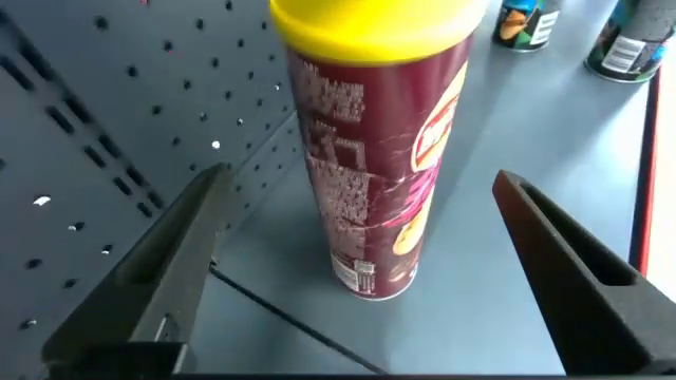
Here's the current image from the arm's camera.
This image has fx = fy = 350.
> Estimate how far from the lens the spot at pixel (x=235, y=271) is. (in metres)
0.284
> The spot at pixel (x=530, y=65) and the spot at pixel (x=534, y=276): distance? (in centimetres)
40.3
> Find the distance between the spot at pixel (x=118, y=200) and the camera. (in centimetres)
20.0
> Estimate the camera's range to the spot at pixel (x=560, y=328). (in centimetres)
9.0
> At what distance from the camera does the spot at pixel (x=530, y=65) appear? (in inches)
16.4
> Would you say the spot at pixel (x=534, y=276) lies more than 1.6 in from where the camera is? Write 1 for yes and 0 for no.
1
